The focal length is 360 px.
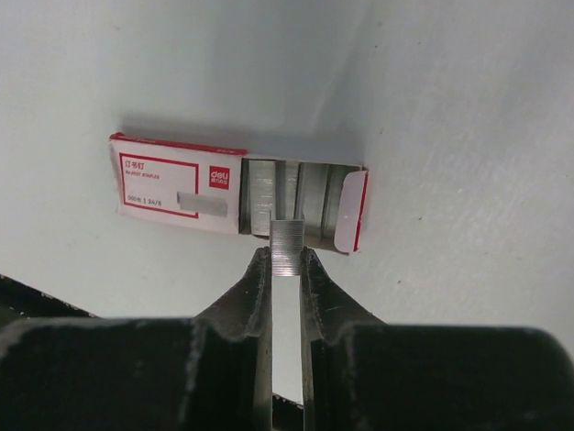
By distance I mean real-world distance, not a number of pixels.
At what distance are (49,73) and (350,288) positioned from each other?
0.606 feet

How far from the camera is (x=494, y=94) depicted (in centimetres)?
13.4

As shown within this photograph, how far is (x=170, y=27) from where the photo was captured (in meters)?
0.157

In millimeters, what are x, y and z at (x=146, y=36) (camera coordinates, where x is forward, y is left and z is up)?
(161, 63, 81)

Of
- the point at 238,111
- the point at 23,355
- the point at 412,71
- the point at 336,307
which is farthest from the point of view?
the point at 238,111

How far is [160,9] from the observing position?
0.509 ft

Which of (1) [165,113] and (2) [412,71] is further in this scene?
(1) [165,113]

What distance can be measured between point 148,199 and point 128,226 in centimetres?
3.1

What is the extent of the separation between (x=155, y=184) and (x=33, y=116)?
0.270ft

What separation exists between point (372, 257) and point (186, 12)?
0.136 m

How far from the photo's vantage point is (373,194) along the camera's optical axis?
15.8 centimetres

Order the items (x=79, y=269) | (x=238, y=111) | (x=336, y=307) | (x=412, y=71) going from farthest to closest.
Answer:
(x=79, y=269)
(x=238, y=111)
(x=412, y=71)
(x=336, y=307)

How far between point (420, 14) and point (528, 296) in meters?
0.126

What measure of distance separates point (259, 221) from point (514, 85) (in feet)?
0.382

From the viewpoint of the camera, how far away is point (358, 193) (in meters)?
0.151

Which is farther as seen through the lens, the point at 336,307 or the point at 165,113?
the point at 165,113

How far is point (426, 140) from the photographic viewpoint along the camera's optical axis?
0.477ft

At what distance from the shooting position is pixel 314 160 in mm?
160

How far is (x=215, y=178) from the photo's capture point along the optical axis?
0.164 metres

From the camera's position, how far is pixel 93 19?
0.538 ft

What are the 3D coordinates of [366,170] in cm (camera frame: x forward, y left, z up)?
(15.5, -3.4, 2.0)

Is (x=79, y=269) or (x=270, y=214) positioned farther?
(x=79, y=269)

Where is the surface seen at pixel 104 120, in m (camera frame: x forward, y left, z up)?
(0.180, 0.092, 0.048)
